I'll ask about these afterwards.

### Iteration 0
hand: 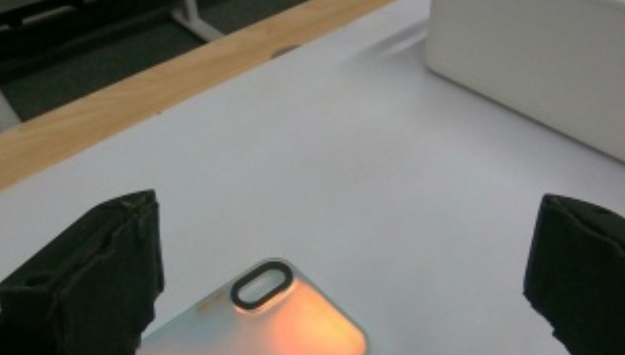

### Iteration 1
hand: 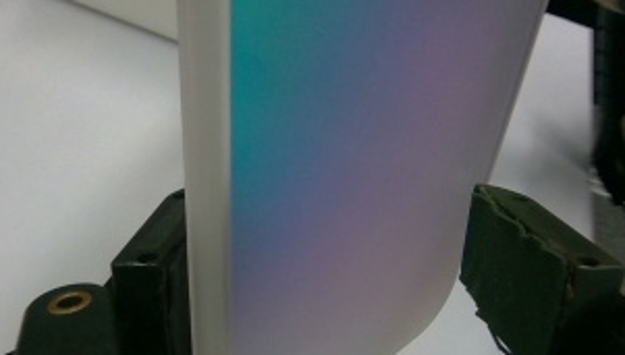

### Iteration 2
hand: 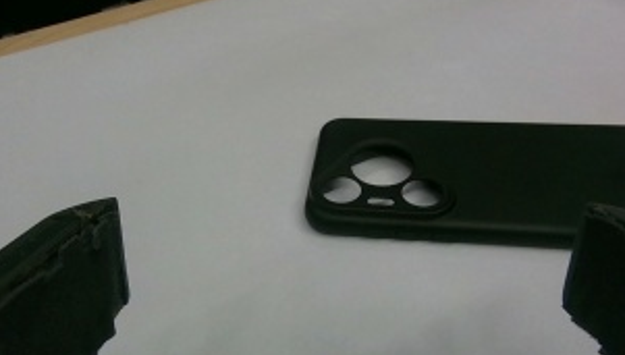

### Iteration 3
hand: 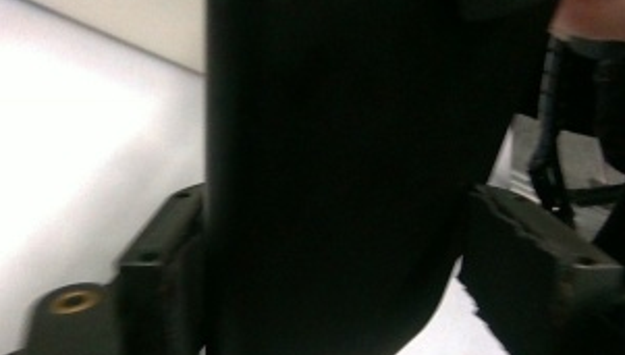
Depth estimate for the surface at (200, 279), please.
Roughly 78 mm from the viewpoint.

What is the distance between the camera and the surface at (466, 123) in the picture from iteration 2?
I'd estimate 237 mm.

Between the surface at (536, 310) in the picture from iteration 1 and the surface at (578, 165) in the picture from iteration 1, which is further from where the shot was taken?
That's the surface at (578, 165) in the picture from iteration 1.

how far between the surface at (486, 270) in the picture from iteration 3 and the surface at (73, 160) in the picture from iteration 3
Looks like 223 mm.

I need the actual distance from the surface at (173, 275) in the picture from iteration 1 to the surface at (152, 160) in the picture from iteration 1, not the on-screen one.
About 180 mm, straight-line.

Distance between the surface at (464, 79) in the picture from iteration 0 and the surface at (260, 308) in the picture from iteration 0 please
It's about 239 mm.

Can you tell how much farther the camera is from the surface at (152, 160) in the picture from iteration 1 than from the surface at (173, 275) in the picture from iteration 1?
by 167 mm

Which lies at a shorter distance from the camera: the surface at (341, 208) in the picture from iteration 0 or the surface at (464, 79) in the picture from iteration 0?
The surface at (341, 208) in the picture from iteration 0 is closer to the camera.

